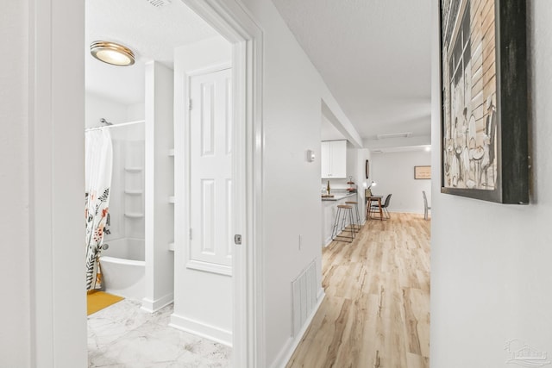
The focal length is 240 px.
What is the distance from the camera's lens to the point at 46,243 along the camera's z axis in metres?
0.58

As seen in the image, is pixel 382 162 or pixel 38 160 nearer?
pixel 38 160

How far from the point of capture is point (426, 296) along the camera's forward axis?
109 inches

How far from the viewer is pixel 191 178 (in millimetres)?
2209

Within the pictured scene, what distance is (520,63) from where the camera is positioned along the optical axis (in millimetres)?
310

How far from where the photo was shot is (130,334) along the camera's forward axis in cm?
209

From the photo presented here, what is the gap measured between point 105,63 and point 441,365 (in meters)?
3.64

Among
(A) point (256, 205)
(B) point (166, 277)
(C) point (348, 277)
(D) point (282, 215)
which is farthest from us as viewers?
(C) point (348, 277)

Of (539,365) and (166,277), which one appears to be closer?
(539,365)

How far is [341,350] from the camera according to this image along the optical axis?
1879 mm

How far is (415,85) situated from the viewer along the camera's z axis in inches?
123

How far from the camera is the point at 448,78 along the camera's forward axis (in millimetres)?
701

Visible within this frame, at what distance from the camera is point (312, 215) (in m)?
2.55

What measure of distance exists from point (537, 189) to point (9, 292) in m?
0.95

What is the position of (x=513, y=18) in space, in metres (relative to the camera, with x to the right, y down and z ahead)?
(0.31, -0.21, 0.31)

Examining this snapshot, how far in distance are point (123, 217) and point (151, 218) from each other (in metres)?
1.50

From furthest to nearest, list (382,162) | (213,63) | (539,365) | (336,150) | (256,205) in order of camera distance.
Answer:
(382,162), (336,150), (213,63), (256,205), (539,365)

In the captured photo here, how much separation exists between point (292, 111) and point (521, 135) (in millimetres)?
1746

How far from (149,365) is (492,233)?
7.23ft

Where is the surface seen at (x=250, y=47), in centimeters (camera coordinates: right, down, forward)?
(-14, -77, 137)

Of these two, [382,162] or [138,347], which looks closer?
[138,347]

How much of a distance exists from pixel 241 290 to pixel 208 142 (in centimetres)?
130

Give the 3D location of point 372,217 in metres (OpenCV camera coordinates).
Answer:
(3.40, 1.19, 8.59)
